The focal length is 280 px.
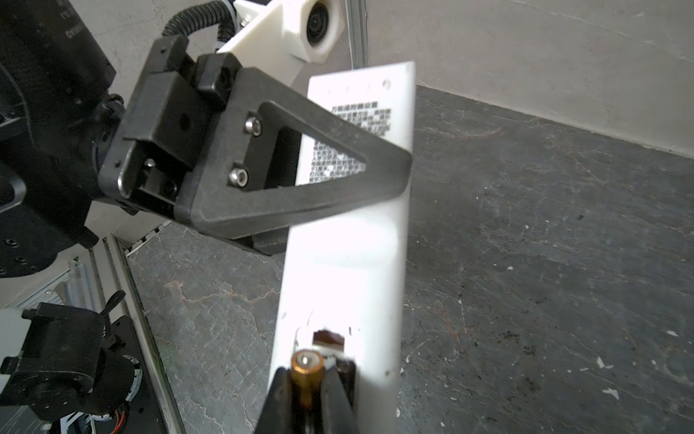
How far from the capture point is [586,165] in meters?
0.466

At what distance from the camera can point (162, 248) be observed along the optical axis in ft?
1.566

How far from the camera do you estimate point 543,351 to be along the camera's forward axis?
1.045ft

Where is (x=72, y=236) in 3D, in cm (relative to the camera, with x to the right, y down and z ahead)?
(-16.2, 1.1, 14.4)

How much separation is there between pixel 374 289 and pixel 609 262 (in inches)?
15.68

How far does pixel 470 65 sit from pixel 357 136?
1.989ft

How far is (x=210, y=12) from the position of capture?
0.481ft

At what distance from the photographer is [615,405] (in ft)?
0.942

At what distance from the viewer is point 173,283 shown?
428 mm

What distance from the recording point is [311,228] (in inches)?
4.46

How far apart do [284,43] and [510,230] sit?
37.8cm

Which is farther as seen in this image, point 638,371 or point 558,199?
point 558,199

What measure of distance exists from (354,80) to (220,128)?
0.202ft

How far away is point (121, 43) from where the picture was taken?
0.414 metres

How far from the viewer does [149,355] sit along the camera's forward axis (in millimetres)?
356

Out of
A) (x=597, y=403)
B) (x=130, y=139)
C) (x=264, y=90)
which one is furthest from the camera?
(x=597, y=403)

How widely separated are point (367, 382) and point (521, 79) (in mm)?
625

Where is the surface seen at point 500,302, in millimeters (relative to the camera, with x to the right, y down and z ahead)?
(176, 94, 354)

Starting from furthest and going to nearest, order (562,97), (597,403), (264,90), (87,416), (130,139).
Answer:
(562,97)
(87,416)
(597,403)
(264,90)
(130,139)

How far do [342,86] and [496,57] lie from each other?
1.847 ft

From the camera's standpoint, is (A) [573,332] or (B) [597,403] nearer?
(B) [597,403]

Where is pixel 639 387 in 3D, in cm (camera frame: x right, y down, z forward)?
(26.5, 14.7, 29.4)
